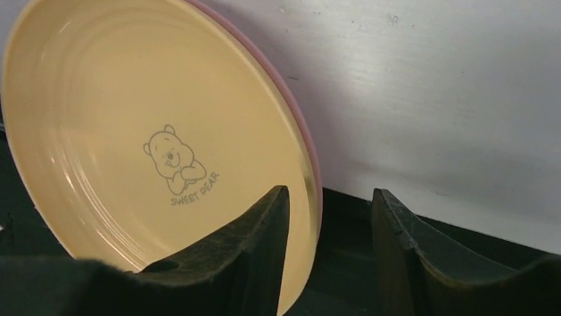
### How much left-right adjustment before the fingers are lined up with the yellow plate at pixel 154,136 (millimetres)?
100 millimetres to the left

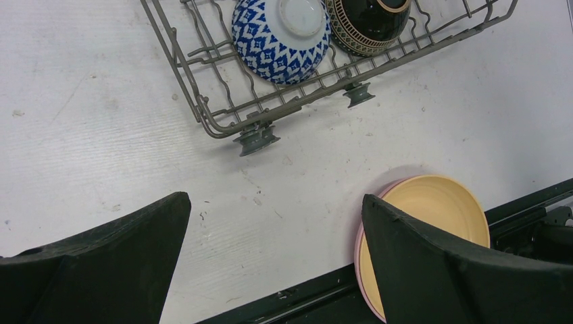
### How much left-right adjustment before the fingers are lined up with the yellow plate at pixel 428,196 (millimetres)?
198 millimetres to the right

